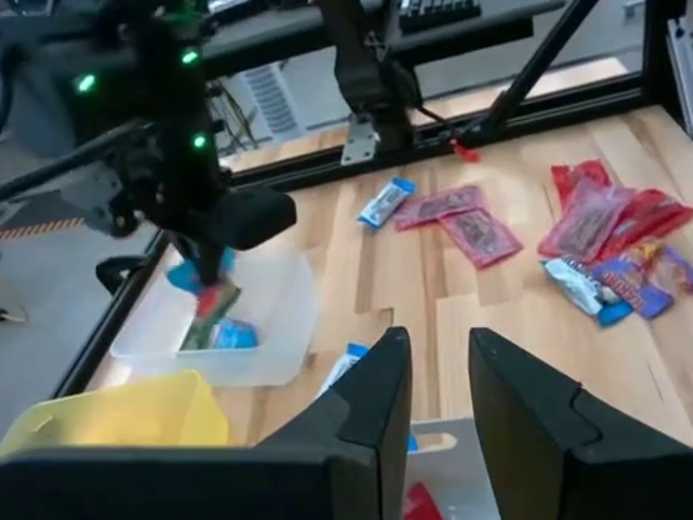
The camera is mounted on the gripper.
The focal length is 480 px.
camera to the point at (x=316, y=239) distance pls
roughly 63.3cm

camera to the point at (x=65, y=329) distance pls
roughly 232.7cm

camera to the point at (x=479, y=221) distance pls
roughly 54.2cm

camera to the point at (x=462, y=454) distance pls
roughly 30.6cm

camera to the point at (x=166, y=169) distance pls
roughly 34.7cm

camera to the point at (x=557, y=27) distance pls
roughly 56.0cm

